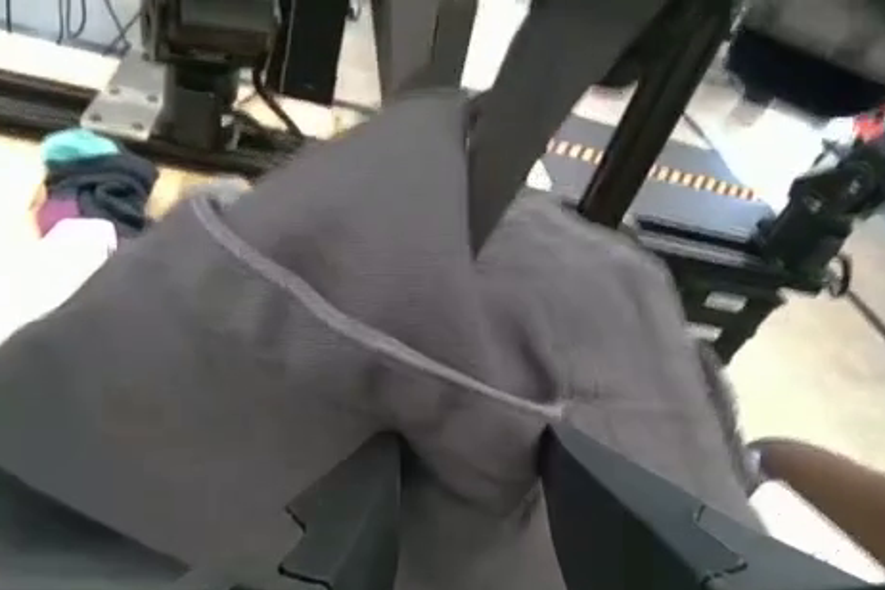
sideways and up-down TCP shift to the grey garment at (299,324) (centimeters; count left and down as positive):
(3.0, -2.3)
fingertip plane to the grey garment at (299,324) (centimeters):
0.7
